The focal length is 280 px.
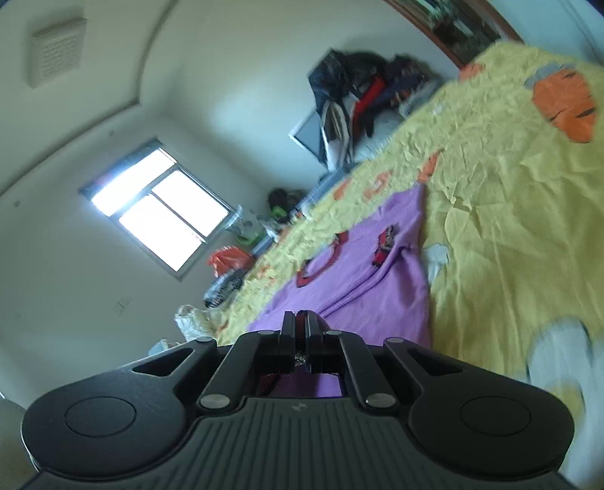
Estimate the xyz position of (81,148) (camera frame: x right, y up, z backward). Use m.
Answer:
(-2.389, 1.150, -2.234)

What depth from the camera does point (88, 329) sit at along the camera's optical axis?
185.7cm

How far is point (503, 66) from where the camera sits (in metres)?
0.364

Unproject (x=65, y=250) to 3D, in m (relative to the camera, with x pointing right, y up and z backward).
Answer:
(-2.203, 0.029, -1.974)

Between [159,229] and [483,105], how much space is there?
9.573ft

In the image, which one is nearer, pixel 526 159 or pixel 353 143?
pixel 526 159

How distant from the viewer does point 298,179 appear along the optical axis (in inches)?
131.45

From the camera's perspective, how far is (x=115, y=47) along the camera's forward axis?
1.651 m

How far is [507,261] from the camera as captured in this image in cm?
17.7

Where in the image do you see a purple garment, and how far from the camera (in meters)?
(362, 271), 0.376 meters

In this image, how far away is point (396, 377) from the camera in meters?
0.073

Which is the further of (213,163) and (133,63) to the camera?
(213,163)

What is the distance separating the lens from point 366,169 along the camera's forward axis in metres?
0.849

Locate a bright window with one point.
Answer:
(159, 204)

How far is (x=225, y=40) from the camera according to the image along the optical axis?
7.620 feet

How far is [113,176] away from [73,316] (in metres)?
1.566

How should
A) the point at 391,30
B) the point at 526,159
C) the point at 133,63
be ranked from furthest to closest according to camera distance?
1. the point at 133,63
2. the point at 391,30
3. the point at 526,159

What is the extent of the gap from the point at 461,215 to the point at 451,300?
108mm

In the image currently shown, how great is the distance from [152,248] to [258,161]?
1.668 m
